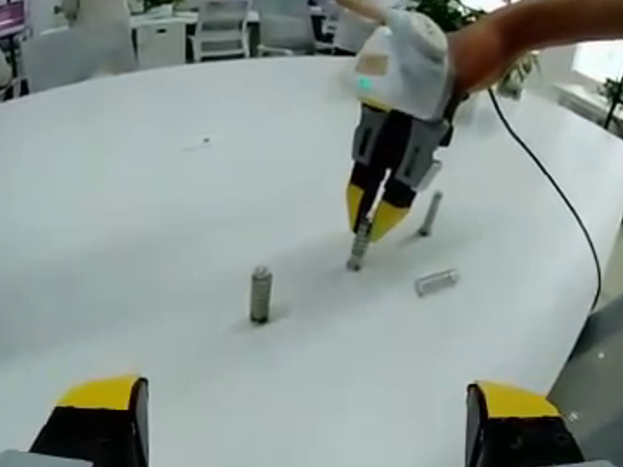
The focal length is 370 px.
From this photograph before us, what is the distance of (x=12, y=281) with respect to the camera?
28.4 centimetres

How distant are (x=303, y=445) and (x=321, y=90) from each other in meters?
0.853

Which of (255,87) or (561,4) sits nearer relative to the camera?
(561,4)

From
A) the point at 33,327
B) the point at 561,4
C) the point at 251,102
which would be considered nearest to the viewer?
the point at 561,4

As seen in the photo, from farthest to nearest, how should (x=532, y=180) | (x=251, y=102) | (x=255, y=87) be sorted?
(x=255, y=87) → (x=251, y=102) → (x=532, y=180)

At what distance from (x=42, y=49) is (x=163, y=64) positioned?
1860 mm

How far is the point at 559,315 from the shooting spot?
13.47 inches

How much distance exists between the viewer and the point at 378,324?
318 millimetres

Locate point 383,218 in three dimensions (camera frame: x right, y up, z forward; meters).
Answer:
(0.064, 0.013, 0.321)

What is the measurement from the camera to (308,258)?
37.9 cm

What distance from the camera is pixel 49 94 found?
761 millimetres

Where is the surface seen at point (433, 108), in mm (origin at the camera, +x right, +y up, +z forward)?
(89, 91, 244)

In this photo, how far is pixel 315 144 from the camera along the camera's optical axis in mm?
613

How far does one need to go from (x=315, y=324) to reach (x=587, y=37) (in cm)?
36.2

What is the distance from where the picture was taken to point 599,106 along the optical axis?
2.304 meters

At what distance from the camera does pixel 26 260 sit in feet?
1.020

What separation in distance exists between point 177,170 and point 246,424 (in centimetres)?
37.3

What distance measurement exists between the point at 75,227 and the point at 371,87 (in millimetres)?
357

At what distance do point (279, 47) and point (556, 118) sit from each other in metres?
1.632

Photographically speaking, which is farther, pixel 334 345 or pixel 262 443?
pixel 334 345

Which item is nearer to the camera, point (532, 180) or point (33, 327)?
point (33, 327)

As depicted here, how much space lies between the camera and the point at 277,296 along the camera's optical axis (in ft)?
1.086

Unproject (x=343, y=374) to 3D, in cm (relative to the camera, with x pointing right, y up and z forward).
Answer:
(2.5, -11.1, 27.2)
